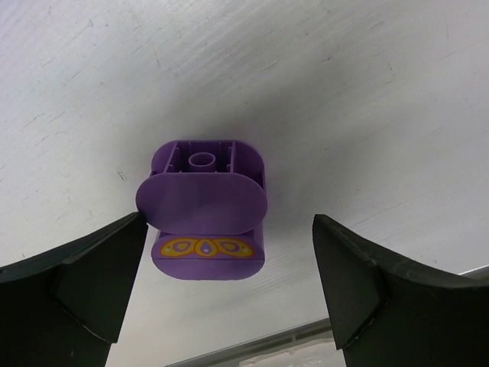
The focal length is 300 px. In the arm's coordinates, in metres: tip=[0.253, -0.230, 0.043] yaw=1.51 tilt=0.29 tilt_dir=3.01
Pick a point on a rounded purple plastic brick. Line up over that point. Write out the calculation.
Rounded purple plastic brick: pixel (202, 210)
Going straight down, the gripper lands at: (227, 220)
Offset right in the image: about -0.012 m
Offset up in the image: about 0.008 m
Image right, in the arm's axes = (cos(yaw), sin(yaw)) = (cos(1.51), sin(1.51)) = (0.061, 0.998)
Image up, in the arm's axes = (-sin(yaw), cos(yaw)) = (-0.998, 0.061)
Move = offset right * image right + offset up * image up = -0.012 * (0.061, 0.998) + 0.008 * (-0.998, 0.061) = (-0.009, -0.011) m
New position = tip + move = (0.253, -0.230) + (-0.009, -0.011) = (0.244, -0.241) m
Length of the move = sqrt((-0.009)^2 + (-0.011)^2) = 0.014 m
Lined up before moving (within 0.02 m)? 0.014 < 0.02, so yes
